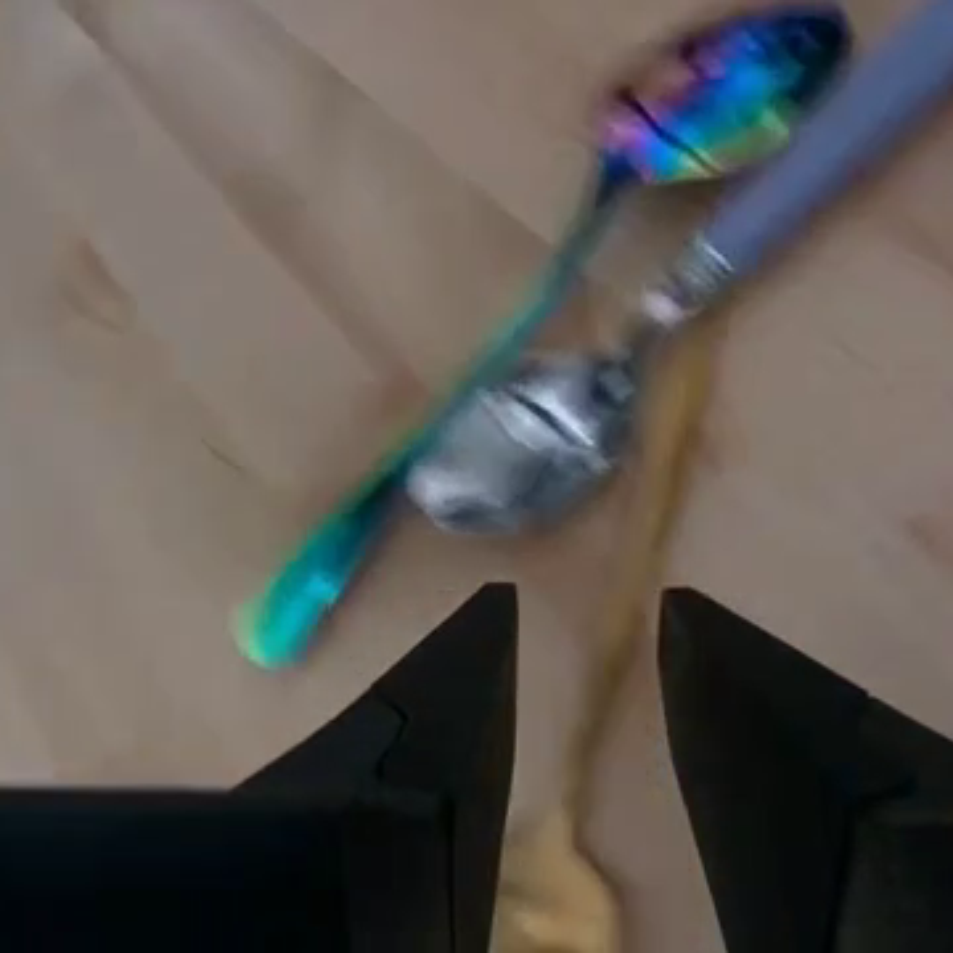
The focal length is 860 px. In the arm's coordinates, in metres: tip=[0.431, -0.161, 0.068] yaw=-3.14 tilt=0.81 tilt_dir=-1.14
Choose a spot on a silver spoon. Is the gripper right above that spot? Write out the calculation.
Silver spoon: pixel (520, 464)
Where the gripper would land: (720, 698)
Error right in the image ≈ -0.034 m
Error up in the image ≈ 0.048 m
Image right, in the arm's axes = (cos(yaw), sin(yaw)) = (cos(-3.14), sin(-3.14)) = (-1.000, -0.002)
Image up, in the arm's axes = (-sin(yaw), cos(yaw)) = (0.002, -1.000)
Move = error right · image right + error up · image up = -0.034 · (-1.000, -0.002) + 0.048 · (0.002, -1.000) = (0.034, -0.048) m
Target = tip + move = (0.431, -0.161) + (0.034, -0.048) = (0.465, -0.209) m
Distance to move = √(0.034² + (-0.048)²) = 0.059 m
Lined up (within 0.02 m)? 0.059 ≥ 0.02, so no
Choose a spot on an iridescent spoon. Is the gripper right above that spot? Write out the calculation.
Iridescent spoon: pixel (716, 96)
Where the gripper would land: (720, 698)
Error right in the image ≈ 0.014 m
Error up in the image ≈ 0.126 m
Image right, in the arm's axes = (cos(yaw), sin(yaw)) = (cos(-3.14), sin(-3.14)) = (-1.000, -0.002)
Image up, in the arm's axes = (-sin(yaw), cos(yaw)) = (0.002, -1.000)
Move = error right · image right + error up · image up = 0.014 · (-1.000, -0.002) + 0.126 · (0.002, -1.000) = (-0.014, -0.126) m
Target = tip + move = (0.431, -0.161) + (-0.014, -0.126) = (0.417, -0.287) m
Distance to move = √((-0.014)² + (-0.126)²) = 0.127 m
Lined up (within 0.02 m)? 0.127 ≥ 0.02, so no
